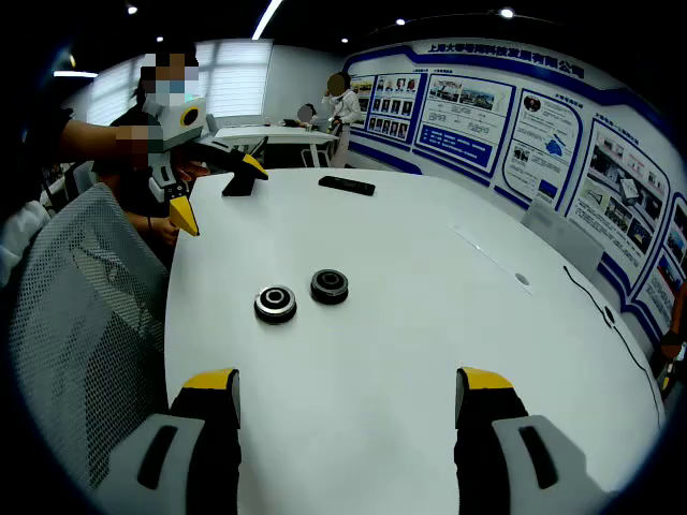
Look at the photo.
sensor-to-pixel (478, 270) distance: 382mm.
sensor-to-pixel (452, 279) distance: 342mm.
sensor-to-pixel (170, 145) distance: 182mm.
